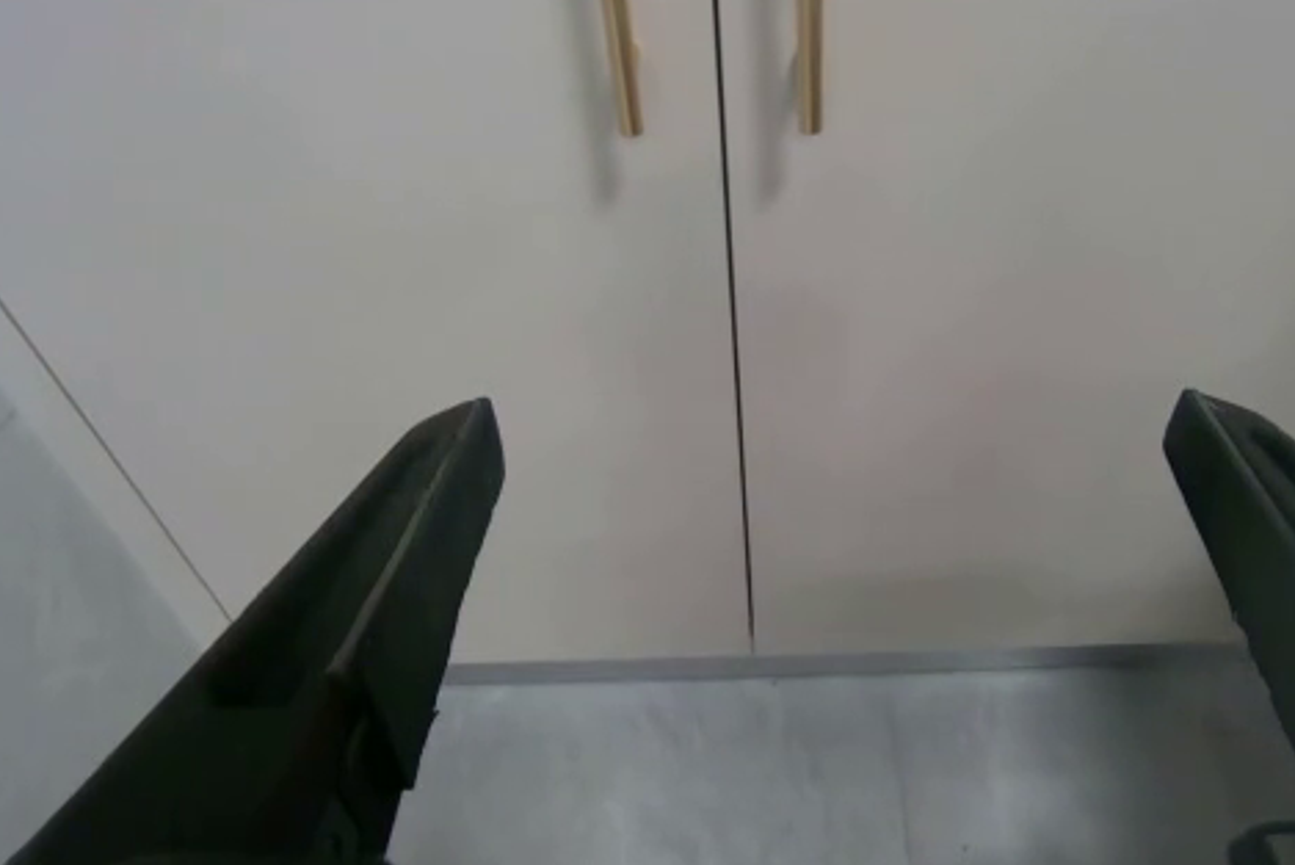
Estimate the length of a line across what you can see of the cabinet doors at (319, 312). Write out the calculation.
Real size ≈ 35.9 cm
Endpoints: (15, 312), (730, 312)
Size in pixels = 730 − 15 = 715 px
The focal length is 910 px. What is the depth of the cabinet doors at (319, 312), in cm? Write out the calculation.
Depth = focal length × real size / size in pixels = 910 × 35.9 / 715 = 45.7 cm
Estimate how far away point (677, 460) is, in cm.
52.5
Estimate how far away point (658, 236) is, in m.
0.425
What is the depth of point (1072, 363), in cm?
48.7
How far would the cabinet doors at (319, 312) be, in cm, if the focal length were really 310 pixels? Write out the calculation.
Depth = focal length × real size / size in pixels = 310 × 35.9 / 715 = 15.6 cm
